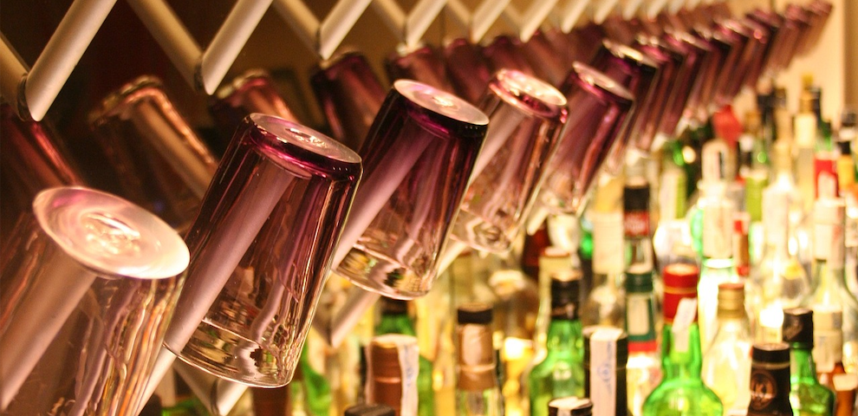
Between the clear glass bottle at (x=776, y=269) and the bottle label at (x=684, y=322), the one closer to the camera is the bottle label.
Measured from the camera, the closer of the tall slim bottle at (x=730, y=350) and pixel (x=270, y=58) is pixel (x=270, y=58).
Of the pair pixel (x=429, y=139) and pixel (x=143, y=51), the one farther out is pixel (x=143, y=51).
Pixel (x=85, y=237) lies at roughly 81 centimetres from the camera.
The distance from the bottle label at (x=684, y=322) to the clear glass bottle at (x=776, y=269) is 38 centimetres.
